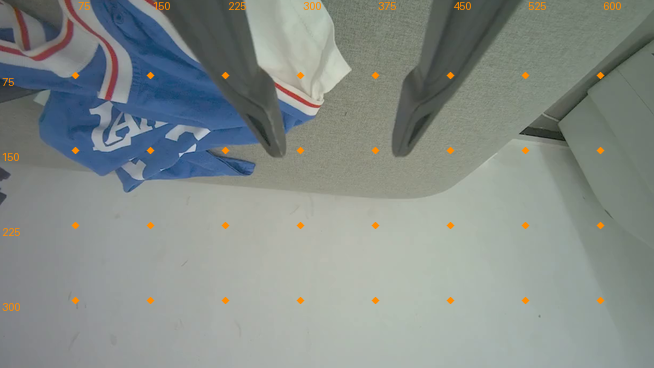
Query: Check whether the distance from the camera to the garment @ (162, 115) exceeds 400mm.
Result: nope
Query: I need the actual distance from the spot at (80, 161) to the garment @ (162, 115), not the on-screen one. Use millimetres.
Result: 128mm
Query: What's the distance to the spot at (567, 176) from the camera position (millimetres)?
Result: 839mm
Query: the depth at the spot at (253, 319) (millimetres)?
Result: 492mm
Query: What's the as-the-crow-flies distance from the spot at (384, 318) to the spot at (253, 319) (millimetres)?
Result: 255mm
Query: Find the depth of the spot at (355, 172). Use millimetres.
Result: 413mm
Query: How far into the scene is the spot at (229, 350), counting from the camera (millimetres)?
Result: 463mm
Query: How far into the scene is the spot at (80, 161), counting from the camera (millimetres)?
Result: 273mm
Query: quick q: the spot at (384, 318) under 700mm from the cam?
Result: yep
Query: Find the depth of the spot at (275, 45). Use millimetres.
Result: 210mm
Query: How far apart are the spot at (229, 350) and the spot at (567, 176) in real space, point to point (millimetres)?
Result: 1090mm
